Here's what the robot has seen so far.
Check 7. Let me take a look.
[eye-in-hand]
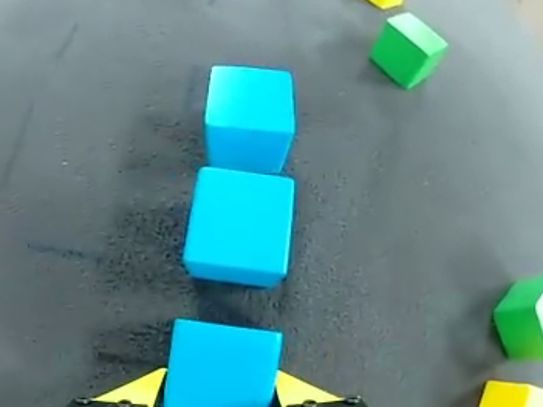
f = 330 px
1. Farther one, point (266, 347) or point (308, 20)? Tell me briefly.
That's point (308, 20).
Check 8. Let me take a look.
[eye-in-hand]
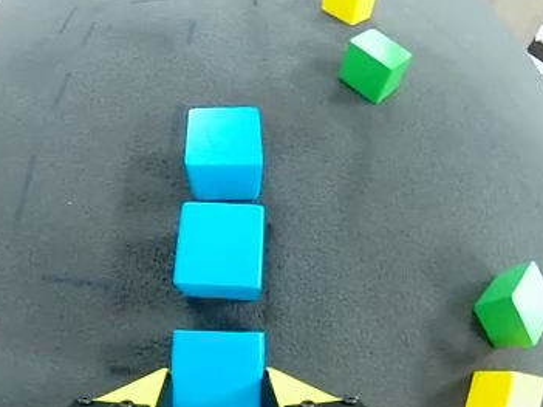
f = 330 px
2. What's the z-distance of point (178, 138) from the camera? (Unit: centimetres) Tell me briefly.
Roughly 16.3 centimetres.
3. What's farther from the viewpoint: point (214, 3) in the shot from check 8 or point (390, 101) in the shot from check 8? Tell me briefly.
The more distant is point (214, 3) in the shot from check 8.
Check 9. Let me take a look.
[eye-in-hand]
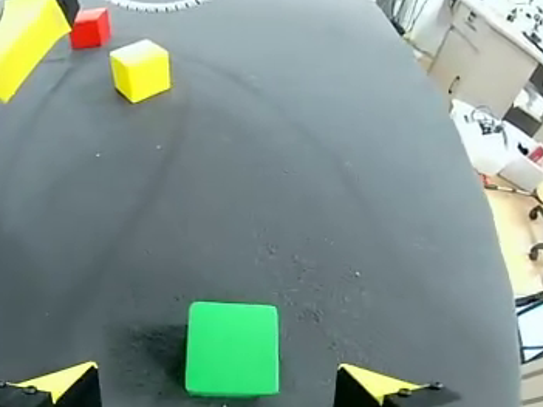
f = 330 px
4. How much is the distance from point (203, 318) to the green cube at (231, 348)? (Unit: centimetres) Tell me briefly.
I get 1.4 centimetres.
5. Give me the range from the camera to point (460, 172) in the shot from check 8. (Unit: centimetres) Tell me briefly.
About 17.5 centimetres from the camera.
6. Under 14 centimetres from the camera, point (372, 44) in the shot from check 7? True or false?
false
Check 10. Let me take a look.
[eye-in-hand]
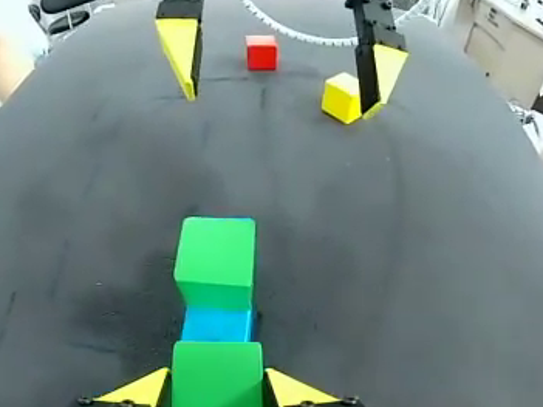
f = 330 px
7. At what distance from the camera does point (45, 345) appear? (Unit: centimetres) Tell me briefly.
That's 14.6 centimetres.
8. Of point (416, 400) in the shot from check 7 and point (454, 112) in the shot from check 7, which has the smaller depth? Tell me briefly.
Point (416, 400) in the shot from check 7 is closest.
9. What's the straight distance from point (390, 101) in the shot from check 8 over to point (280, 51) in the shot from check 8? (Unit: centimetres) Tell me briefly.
Roughly 7.7 centimetres in a straight line.
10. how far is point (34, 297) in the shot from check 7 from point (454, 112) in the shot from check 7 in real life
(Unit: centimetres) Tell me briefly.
Looks like 23.7 centimetres.
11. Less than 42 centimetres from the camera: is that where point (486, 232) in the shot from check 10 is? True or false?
true
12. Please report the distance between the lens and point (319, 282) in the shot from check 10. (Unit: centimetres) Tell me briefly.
Estimated at 18.6 centimetres.
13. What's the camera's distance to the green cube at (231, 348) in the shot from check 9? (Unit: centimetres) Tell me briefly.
It's about 10.0 centimetres away.
